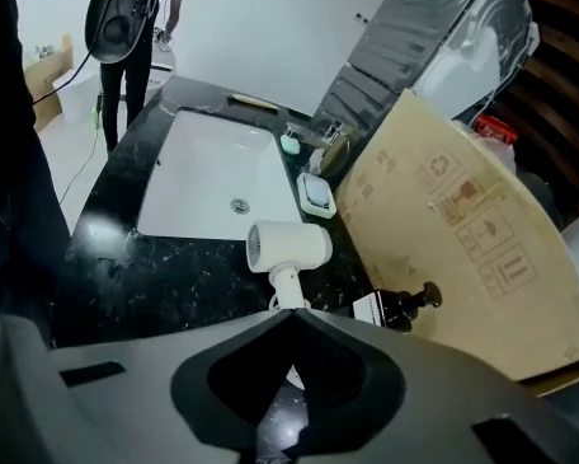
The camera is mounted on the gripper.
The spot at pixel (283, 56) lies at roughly 144.7 centimeters from the camera.
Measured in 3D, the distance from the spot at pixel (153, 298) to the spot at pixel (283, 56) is 217.7 centimeters.
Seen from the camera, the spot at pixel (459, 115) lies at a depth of 55.4 centimeters.
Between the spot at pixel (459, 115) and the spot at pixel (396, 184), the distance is 68.8 centimeters.
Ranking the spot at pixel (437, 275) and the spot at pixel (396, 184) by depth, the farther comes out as the spot at pixel (396, 184).
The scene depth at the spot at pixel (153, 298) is 19.7 centimeters.
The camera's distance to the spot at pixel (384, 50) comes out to 55.7 centimeters.
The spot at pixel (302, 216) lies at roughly 42.3 centimeters from the camera.
